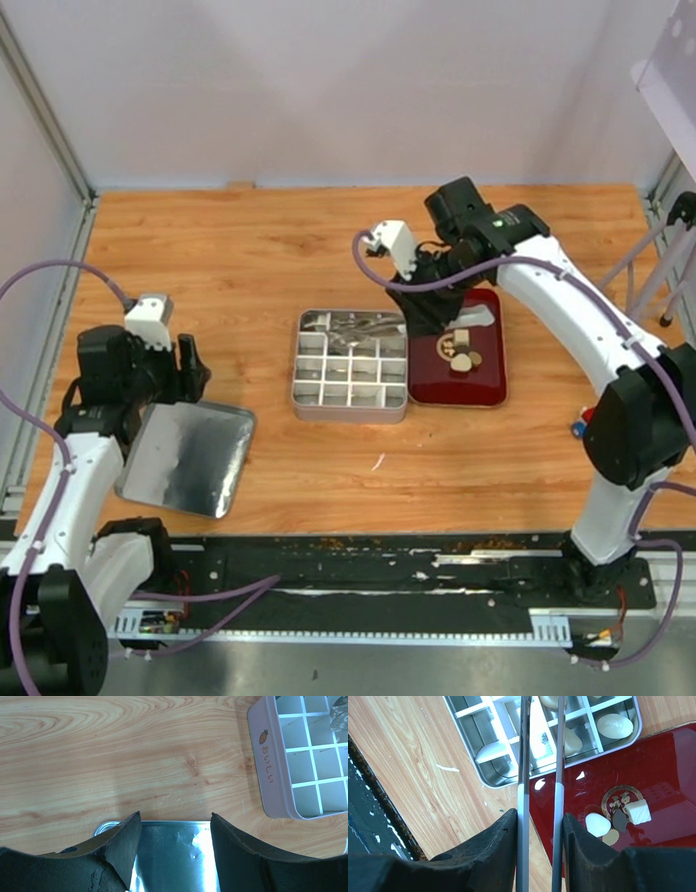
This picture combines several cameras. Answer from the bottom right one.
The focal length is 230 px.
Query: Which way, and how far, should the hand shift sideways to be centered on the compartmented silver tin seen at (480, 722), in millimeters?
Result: About 82 millimeters to the left.
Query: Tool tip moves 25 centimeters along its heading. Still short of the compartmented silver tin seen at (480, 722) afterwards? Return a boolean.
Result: false
